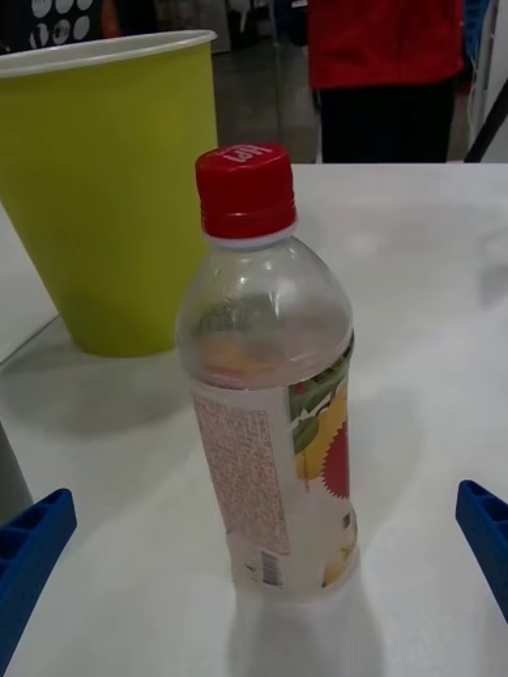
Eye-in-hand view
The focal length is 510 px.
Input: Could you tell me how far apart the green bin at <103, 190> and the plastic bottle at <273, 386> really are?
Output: I get 0.249 meters.
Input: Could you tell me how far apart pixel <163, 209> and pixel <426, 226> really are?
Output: I get 0.352 meters.
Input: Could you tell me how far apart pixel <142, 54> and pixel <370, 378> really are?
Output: I get 0.266 meters.
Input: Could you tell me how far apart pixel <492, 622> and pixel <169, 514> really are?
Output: I get 0.184 meters.
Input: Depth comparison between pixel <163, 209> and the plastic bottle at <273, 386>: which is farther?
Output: Pixel <163, 209> is deeper.
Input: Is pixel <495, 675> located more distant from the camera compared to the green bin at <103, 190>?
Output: No
